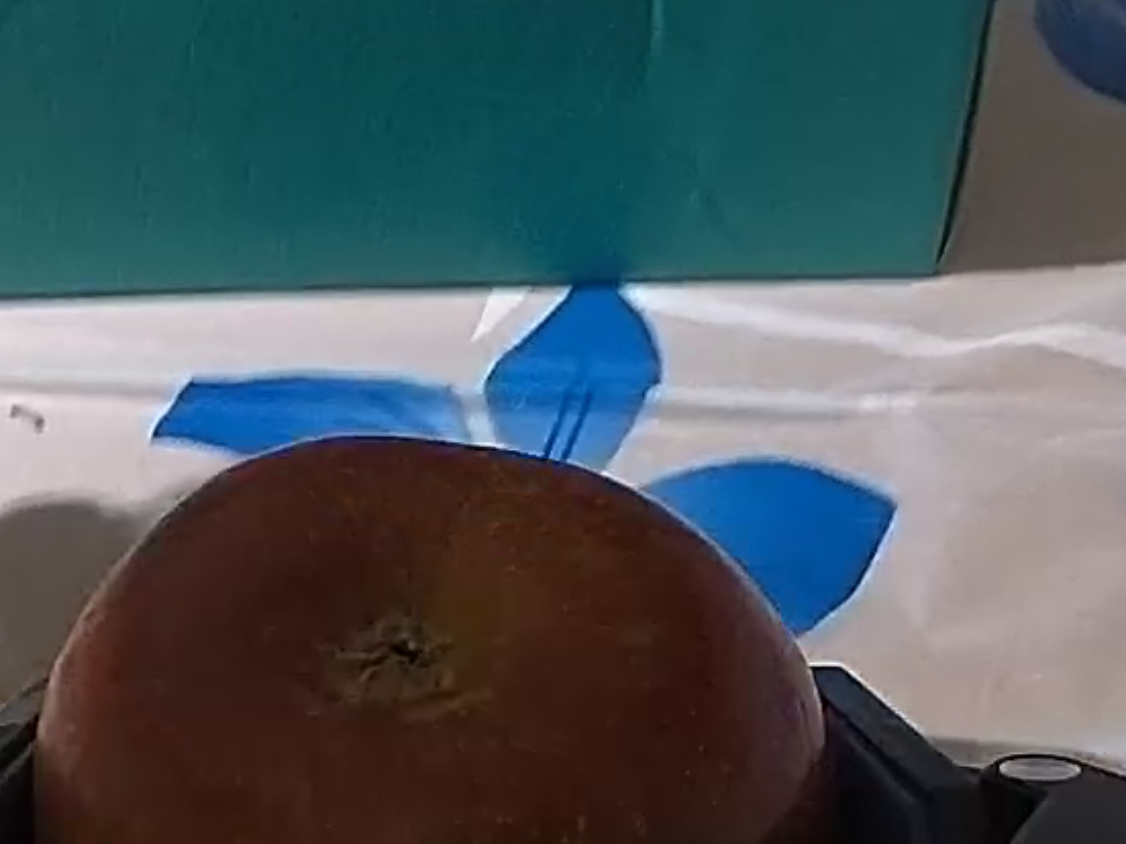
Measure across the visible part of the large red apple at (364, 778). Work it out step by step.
Real size ≈ 5.5 cm
Opposite edges: (35, 778), (827, 778)
Apparent size = 827 − 35 = 792 px
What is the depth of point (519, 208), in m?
0.240
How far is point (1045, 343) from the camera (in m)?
0.236
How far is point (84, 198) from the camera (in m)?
0.237
